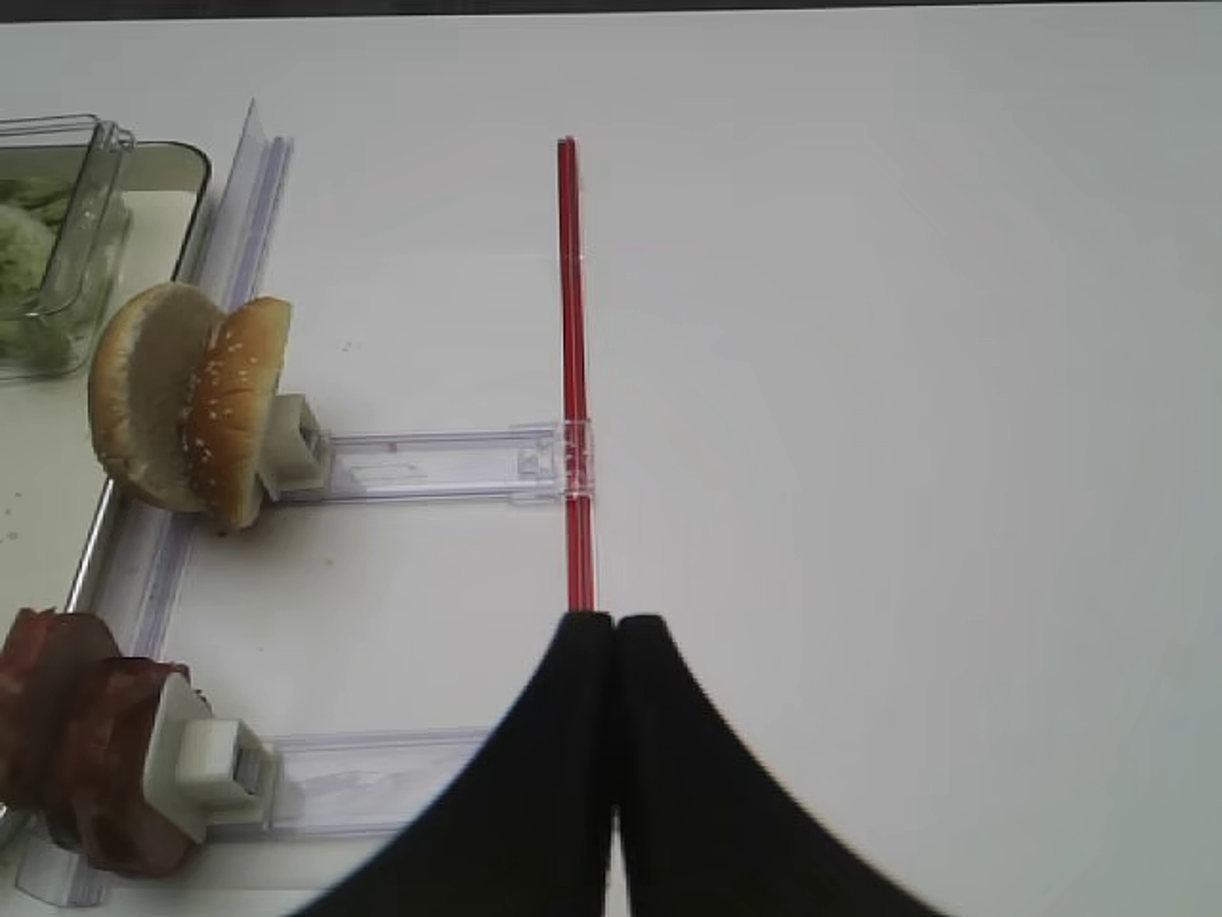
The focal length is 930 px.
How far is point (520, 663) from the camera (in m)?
0.356
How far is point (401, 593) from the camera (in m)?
0.373
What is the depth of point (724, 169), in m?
0.532
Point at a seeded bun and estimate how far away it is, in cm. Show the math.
Location: (235, 381)
Edge pixels: (214, 517), (247, 304)
Span in pixels = sqrt((247 - 214)^2 + (517 - 304)^2) = 216 px
True span: about 8.0 cm
Depth = focal length * true span / span in pixels = 930 * 8.0 / 216 = 34.4 cm
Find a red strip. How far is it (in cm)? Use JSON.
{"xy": [579, 514], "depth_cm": 39.5}
